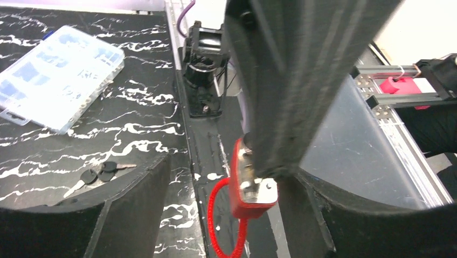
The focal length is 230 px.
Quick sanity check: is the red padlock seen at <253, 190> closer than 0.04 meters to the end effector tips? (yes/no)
no
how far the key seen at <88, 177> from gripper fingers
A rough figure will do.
approx. 0.32 meters
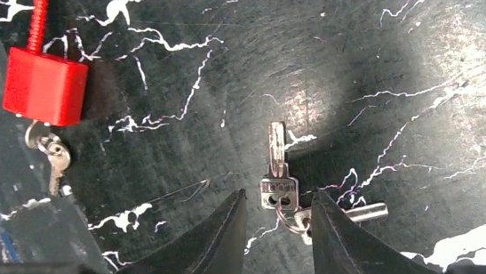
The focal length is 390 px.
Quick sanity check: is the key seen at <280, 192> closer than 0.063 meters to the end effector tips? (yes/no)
yes
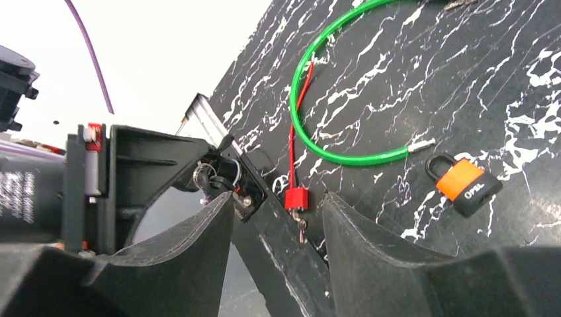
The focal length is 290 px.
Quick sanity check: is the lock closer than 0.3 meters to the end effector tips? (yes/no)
yes
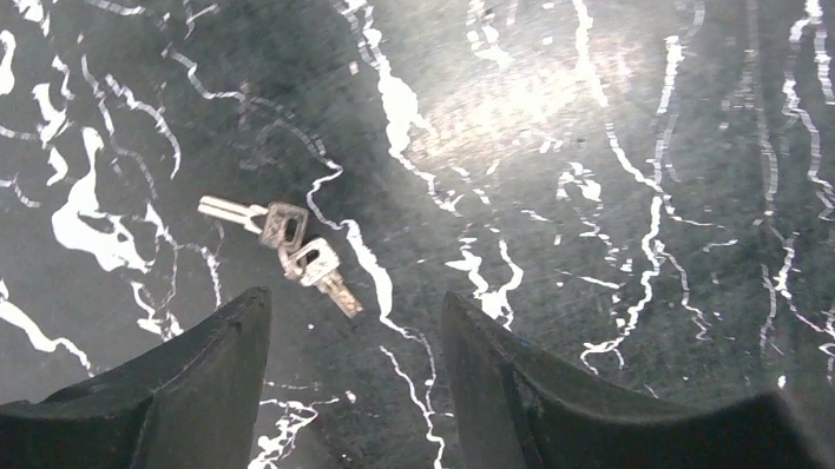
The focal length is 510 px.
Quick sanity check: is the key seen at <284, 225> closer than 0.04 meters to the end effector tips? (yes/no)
no
